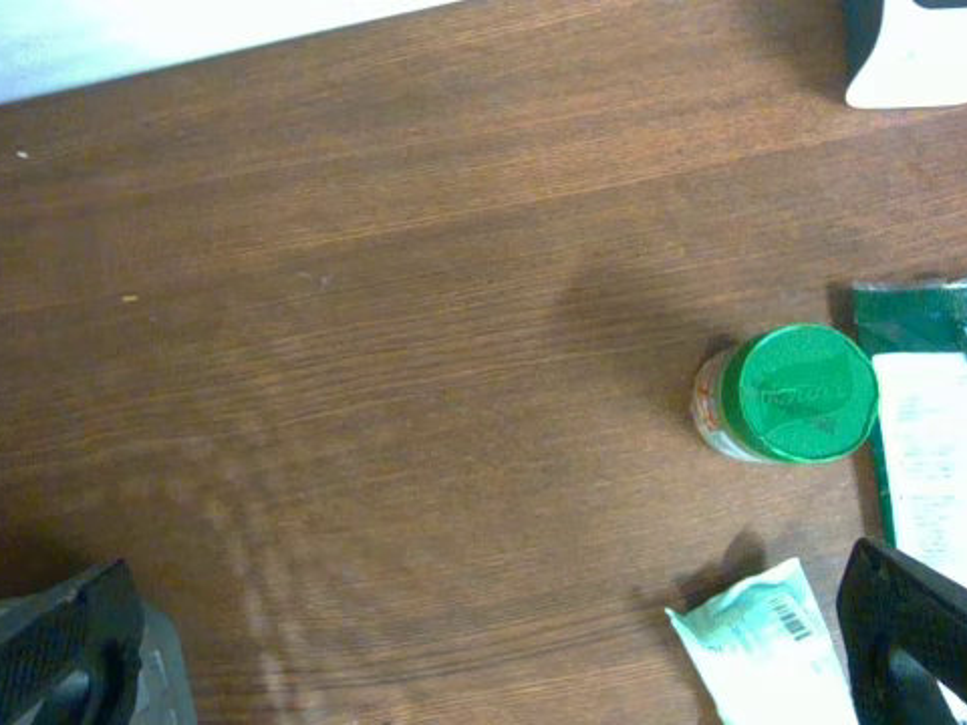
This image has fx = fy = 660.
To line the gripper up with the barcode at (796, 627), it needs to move 16.9 centimetres to the right.
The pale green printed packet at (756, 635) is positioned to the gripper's right.
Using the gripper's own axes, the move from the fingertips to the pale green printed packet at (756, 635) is 14.8 centimetres to the right, 20.4 centimetres down and 17.2 centimetres forward.
